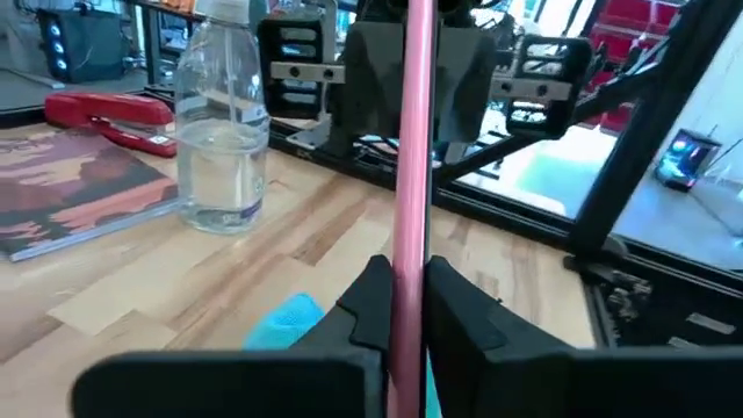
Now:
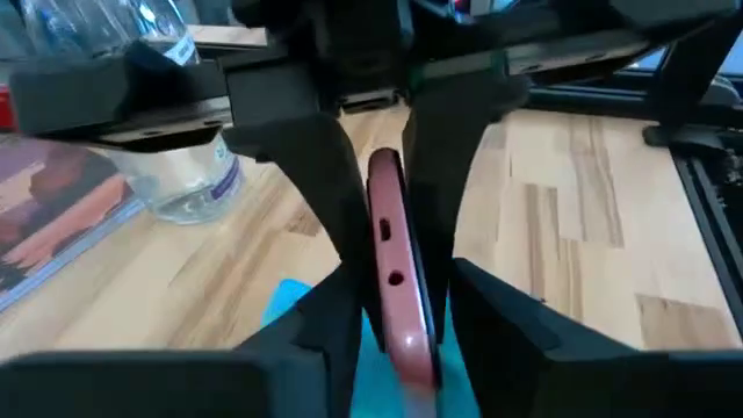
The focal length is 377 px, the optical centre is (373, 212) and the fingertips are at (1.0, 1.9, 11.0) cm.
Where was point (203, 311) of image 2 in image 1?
[209, 300]
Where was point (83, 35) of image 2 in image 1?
[208, 81]
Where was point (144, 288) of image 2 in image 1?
[165, 270]
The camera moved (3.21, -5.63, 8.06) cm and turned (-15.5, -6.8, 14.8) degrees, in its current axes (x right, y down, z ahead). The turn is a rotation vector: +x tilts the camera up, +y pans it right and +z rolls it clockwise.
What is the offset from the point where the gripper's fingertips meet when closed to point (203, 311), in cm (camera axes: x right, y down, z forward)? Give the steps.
In image 1: (209, 300)
Lens distortion: small
Without the rotation = (209, 300) rotated by (15.5, 6.8, -14.8) degrees = (277, 226)
Shift in y = 226 - 311 = -85 px
Pixels from centre = 226 - 212 = 14 px
Depth = (focal length * move down - pixels from centre * move ahead) / shift = (377 * (-5.63) - 14 * 8.06) / (-85) = (-2122.51 - 112.84) / (-85) = -2235.35 / (-85) = 26.3 cm
Right of the camera = (x - centre x) * depth / focal length = (203 - 373) * 26.3 / 377 = -11.9 cm
Down from the camera = (y - centre y) * depth / focal length = (311 - 212) * 26.3 / 377 = 6.9 cm
From the fingertips = (right, down, depth) - fingertips = (-11.9, 6.9, 26.3) - (1.0, 1.9, 11.0) = (-12.9, 5.0, 15.3) cm
Would closing now pinch that exact spot? no
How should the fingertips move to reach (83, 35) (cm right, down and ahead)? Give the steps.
In image 1: (208, 81)
Lens distortion: small
Without the rotation = (208, 81) rotated by (15.5, 6.8, -14.8) degrees = (199, 11)
Shift in x = 199 - 83 = 116 px
Pixels from centre = 199 - 373 = -174 px
Depth = (focal length * move right - pixels from centre * move ahead) / shift = (377 * 3.21 - (-174) * 8.06) / 116 = (1210.17 - (-1402.44)) / 116 = 2612.61 / 116 = 22.5 cm
Right of the camera ≈ -17.6 cm
Down from the camera ≈ -10.7 cm
From the fingertips = (right, down, depth) - fingertips = (-17.6, -10.7, 22.5) - (1.0, 1.9, 11.0) = (-18.6, -12.6, 11.5) cm
Would closing now pinch that exact spot? no
